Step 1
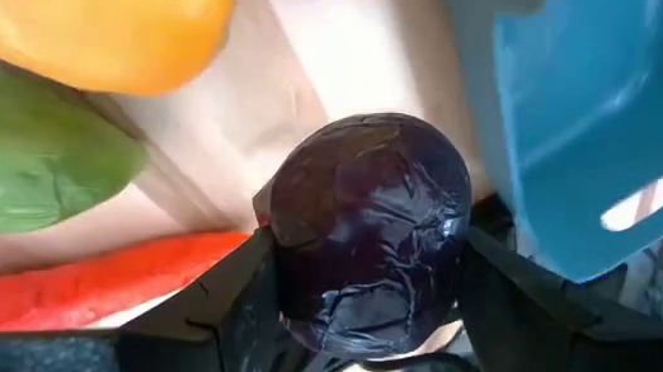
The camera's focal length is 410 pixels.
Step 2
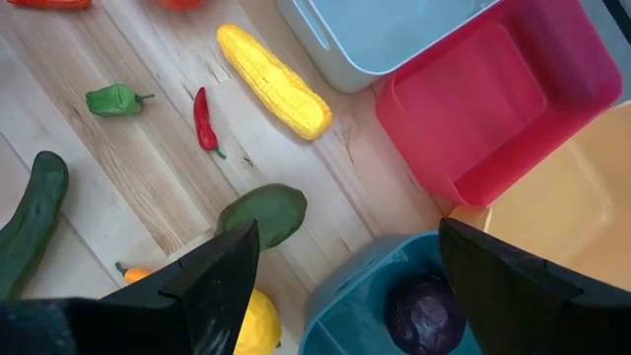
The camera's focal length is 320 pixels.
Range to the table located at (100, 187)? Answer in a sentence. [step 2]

The photo places the table located at (100, 187) at a depth of 26.2 cm.

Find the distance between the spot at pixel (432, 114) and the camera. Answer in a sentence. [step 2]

The scene depth at the spot at pixel (432, 114) is 31.0 cm.

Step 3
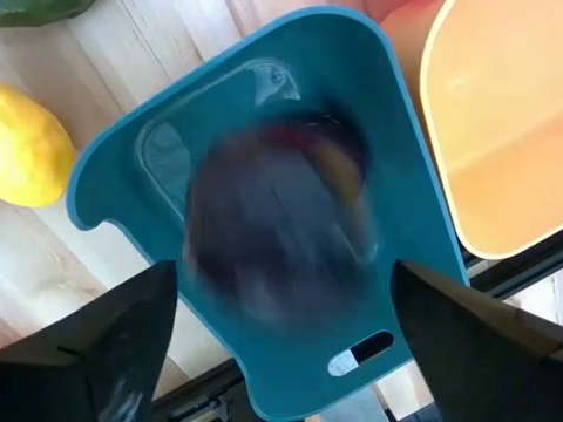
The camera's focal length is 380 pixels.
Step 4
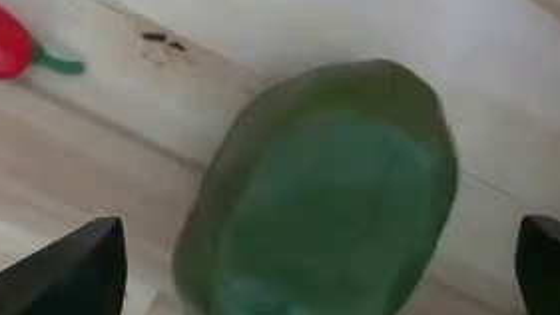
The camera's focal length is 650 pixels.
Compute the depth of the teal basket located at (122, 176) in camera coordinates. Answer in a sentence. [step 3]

The camera is separated from the teal basket located at (122, 176) by 19.7 cm.

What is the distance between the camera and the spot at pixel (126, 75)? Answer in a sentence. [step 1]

Measured from the camera, the spot at pixel (126, 75) is 10.3 cm away.

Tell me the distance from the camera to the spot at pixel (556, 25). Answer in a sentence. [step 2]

The range from the camera to the spot at pixel (556, 25) is 28.2 cm.

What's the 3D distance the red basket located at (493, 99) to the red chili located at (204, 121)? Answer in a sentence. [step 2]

The actual distance between the red basket located at (493, 99) and the red chili located at (204, 121) is close to 27.8 cm.

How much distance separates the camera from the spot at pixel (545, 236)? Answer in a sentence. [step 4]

The scene depth at the spot at pixel (545, 236) is 9.8 cm.

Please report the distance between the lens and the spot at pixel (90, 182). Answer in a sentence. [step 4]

The spot at pixel (90, 182) appears at a camera distance of 16.1 cm.

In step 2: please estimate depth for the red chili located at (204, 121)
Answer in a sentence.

The estimated depth of the red chili located at (204, 121) from the camera is 26.8 cm.

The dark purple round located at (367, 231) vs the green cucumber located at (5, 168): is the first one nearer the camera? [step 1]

Yes

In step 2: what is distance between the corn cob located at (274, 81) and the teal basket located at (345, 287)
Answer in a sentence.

The vector from the corn cob located at (274, 81) to the teal basket located at (345, 287) has a length of 16.6 cm.

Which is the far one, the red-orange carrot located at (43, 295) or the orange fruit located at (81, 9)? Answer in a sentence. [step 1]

Of the red-orange carrot located at (43, 295) and the orange fruit located at (81, 9), the camera is farther from the red-orange carrot.

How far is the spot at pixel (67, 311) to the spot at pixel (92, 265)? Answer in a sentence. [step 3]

The 3D distance between the spot at pixel (67, 311) and the spot at pixel (92, 265) comes to 4.1 cm.

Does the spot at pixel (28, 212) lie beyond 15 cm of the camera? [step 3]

Yes

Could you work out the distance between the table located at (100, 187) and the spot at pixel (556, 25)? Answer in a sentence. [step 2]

The vector from the table located at (100, 187) to the spot at pixel (556, 25) has a length of 41.8 cm.

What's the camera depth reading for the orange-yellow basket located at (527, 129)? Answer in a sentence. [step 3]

The range from the camera to the orange-yellow basket located at (527, 129) is 28.3 cm.

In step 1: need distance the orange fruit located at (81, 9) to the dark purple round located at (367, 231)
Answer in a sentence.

Between the orange fruit located at (81, 9) and the dark purple round located at (367, 231), the distance is 7.9 cm.

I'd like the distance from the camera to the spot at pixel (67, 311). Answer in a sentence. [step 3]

The photo places the spot at pixel (67, 311) at a depth of 24.7 cm.

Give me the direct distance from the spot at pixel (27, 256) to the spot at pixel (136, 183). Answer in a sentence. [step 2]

The actual distance between the spot at pixel (27, 256) and the spot at pixel (136, 183) is close to 8.6 cm.

